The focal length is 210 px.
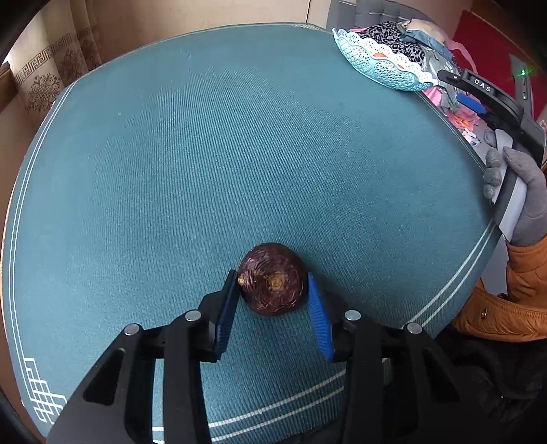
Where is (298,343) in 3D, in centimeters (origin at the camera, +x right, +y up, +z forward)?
(1.7, -7.3, 11.4)

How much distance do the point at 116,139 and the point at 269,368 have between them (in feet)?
0.774

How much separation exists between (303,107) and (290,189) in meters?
0.109

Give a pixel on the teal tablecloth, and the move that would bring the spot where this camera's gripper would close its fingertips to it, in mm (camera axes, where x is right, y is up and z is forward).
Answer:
(222, 153), offset (-38, 91, 26)

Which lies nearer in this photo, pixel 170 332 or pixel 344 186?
pixel 170 332

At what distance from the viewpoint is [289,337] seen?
4.53 inches

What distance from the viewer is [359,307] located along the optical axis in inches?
4.89

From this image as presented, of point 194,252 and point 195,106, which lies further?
point 195,106

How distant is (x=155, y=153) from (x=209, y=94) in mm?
99

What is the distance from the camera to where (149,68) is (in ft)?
0.753

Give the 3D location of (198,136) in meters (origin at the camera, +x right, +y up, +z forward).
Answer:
(-0.063, 0.075, 0.161)

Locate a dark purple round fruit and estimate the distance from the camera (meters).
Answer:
(271, 278), 0.112 meters

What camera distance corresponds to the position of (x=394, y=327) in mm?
121

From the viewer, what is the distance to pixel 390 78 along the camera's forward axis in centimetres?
22.7

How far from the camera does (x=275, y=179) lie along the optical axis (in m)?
0.153

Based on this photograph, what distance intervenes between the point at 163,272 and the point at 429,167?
27.6 centimetres

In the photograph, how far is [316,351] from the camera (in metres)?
0.112

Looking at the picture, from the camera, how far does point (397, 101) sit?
0.760 ft

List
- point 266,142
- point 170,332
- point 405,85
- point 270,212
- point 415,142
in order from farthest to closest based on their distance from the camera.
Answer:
point 405,85
point 415,142
point 266,142
point 270,212
point 170,332
